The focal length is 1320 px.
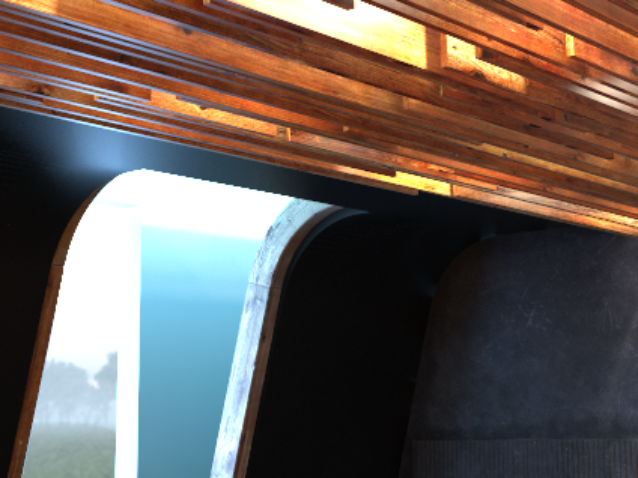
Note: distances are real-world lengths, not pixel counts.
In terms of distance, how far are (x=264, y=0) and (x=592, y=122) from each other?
1848 millimetres

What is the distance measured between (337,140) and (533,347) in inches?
146

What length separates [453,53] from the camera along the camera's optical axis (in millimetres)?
4020

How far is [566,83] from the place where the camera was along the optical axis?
14.0 feet

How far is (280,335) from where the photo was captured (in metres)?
7.92

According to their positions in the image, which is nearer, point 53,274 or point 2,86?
point 2,86

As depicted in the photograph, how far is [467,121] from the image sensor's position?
4.82 meters

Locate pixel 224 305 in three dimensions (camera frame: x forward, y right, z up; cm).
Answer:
(923, -65, -46)

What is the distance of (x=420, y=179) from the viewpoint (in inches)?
243

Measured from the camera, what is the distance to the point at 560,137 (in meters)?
5.09

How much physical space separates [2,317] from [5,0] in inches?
129

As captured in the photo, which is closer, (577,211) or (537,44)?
(537,44)

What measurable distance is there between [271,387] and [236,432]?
1.08ft

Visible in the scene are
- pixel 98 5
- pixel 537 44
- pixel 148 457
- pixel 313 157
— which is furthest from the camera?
pixel 148 457

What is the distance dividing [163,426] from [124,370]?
1.45 ft

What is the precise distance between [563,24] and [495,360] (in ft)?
17.5

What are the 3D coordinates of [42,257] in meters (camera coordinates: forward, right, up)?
(6.46, -1.34, -0.09)

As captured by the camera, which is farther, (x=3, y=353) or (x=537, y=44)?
(x=3, y=353)

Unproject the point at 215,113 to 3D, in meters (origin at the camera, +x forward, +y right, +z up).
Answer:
(4.71, -0.37, 0.45)

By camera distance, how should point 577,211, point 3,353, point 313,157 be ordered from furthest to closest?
1. point 577,211
2. point 3,353
3. point 313,157

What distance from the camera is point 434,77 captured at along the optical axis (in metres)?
4.17

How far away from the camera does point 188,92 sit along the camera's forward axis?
14.1 feet

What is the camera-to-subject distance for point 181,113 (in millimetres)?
4567
